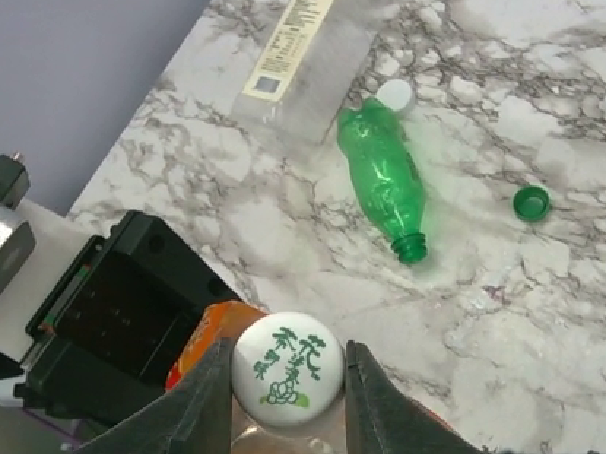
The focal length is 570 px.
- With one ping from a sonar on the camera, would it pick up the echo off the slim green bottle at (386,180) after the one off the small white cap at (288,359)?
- yes
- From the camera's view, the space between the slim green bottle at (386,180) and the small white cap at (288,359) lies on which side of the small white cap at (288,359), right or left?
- right
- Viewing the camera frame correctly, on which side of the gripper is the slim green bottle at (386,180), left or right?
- right
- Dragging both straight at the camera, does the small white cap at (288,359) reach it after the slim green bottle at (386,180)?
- no
